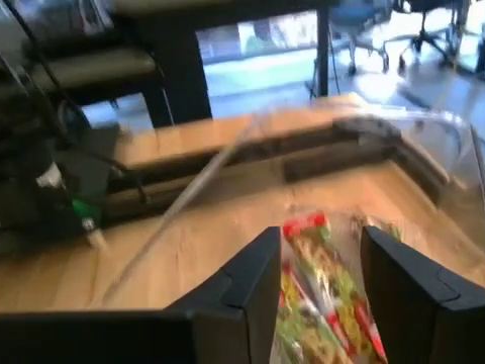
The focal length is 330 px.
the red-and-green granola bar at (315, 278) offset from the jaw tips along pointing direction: 10.6 centimetres.
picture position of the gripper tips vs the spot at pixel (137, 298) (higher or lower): Higher.
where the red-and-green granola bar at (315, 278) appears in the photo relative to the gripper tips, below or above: Below.
